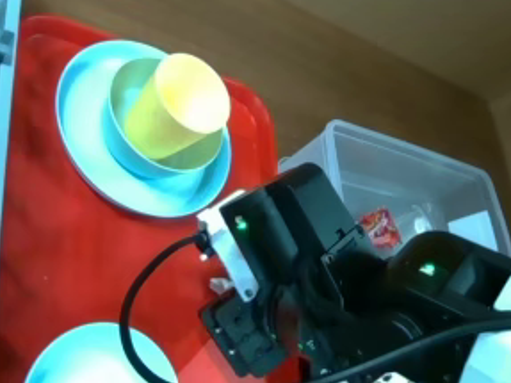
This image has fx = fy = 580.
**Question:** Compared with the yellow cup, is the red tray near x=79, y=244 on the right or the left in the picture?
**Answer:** left

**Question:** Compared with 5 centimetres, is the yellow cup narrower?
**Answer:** no

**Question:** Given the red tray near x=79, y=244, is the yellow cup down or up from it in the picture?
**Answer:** up

